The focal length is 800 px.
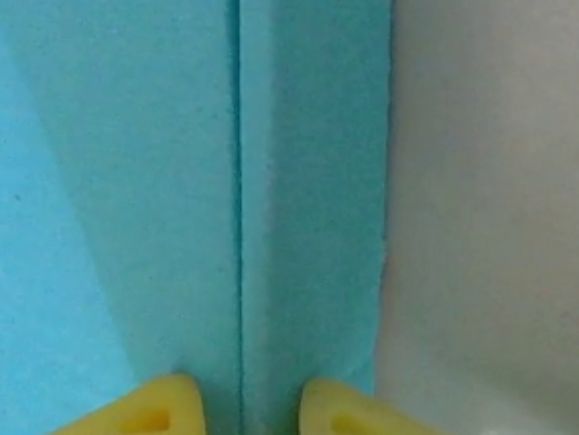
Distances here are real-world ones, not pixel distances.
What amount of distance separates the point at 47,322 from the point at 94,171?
25 millimetres

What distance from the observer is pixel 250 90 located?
7.7 cm

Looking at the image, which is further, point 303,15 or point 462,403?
point 462,403

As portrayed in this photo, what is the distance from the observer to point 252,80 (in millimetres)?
77

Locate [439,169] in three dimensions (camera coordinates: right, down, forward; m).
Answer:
(0.018, -0.006, 0.098)

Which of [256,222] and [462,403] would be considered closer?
[256,222]

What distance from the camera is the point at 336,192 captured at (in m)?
0.09

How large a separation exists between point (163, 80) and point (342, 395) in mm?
39

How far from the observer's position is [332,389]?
0.297 feet

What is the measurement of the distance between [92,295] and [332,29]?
0.04 metres

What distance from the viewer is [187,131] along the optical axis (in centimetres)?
8.2

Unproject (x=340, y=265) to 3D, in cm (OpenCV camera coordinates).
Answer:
(0.6, 0.5, 9.4)

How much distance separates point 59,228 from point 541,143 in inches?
2.29

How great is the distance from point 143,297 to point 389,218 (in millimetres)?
33

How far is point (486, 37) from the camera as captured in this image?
0.09 meters

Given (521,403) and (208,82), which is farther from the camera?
(521,403)

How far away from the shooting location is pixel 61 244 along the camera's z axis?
10.0cm

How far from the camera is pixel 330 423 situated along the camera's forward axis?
0.274 ft

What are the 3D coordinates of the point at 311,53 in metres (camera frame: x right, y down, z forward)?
(0.002, -0.017, 0.080)

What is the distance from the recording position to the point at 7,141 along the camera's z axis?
0.331 ft

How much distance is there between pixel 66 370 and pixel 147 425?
2.7cm
